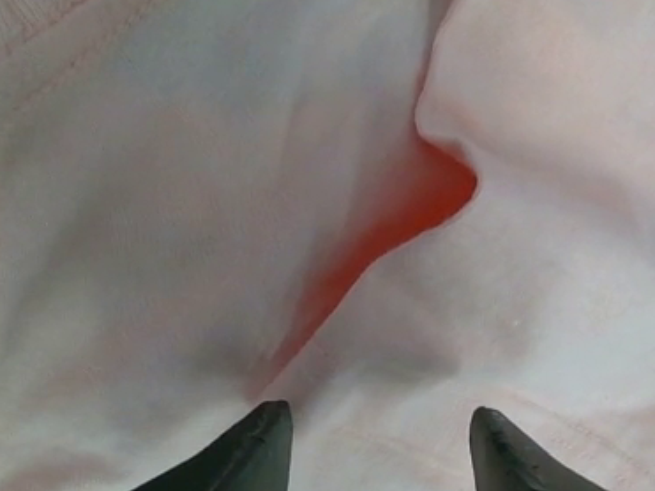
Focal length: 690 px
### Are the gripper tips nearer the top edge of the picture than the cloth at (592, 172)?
No.

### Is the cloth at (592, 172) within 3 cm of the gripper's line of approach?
No.

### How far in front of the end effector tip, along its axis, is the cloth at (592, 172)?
6.6 cm.

